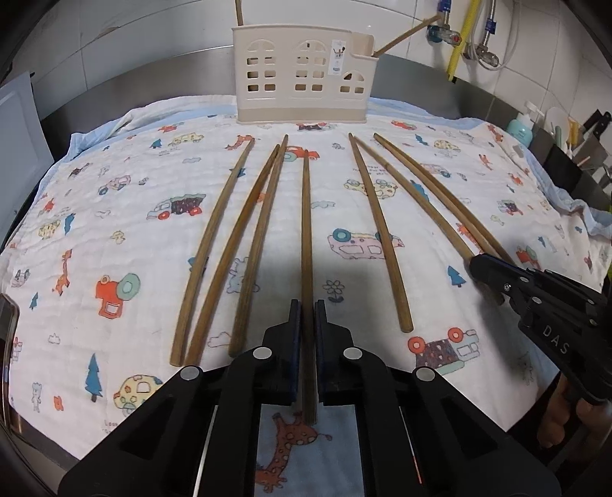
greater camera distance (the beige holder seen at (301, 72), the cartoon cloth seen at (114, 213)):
beige holder
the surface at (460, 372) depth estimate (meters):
0.106
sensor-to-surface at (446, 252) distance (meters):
0.166
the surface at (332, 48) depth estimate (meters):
0.213
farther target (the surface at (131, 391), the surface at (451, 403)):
surface at (131, 391)
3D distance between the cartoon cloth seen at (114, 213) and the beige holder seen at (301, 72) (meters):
0.268
